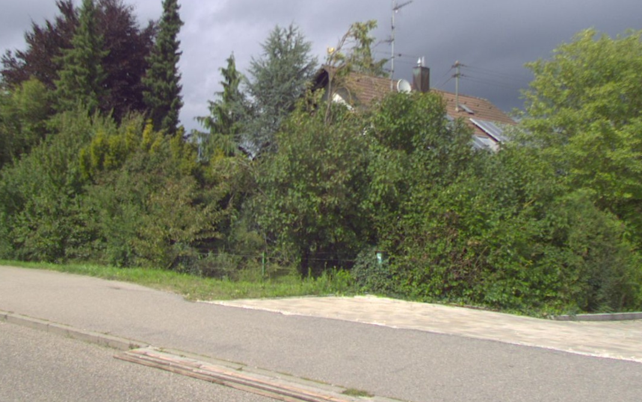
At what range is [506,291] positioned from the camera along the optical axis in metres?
11.7

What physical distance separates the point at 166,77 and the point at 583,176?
799 inches

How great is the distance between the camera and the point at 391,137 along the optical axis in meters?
14.1

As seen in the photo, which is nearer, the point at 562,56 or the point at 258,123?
the point at 562,56

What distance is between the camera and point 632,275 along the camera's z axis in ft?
49.6

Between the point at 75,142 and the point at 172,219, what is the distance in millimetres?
7224

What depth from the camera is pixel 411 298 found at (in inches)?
449

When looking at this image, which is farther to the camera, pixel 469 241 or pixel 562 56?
pixel 562 56

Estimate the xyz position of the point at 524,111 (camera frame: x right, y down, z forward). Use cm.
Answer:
(541, -235, 1724)

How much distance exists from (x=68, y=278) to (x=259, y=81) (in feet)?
48.5

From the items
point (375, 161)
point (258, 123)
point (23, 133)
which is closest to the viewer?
point (375, 161)

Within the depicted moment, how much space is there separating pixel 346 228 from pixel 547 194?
180 inches

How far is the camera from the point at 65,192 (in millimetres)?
18585

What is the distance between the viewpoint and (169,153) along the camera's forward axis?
846 inches

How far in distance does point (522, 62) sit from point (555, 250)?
7069 mm

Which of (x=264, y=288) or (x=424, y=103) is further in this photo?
(x=424, y=103)

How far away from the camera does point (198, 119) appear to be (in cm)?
2948

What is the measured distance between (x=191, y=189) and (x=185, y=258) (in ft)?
10.9

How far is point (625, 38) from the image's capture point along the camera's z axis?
1601cm

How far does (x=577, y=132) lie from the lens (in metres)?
15.2

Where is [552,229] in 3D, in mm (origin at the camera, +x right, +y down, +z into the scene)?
(4571, 548, 12915)

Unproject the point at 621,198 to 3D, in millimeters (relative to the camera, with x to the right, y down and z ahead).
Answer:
(6897, -66, 15164)

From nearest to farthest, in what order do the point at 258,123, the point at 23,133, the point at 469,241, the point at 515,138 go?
1. the point at 469,241
2. the point at 515,138
3. the point at 258,123
4. the point at 23,133
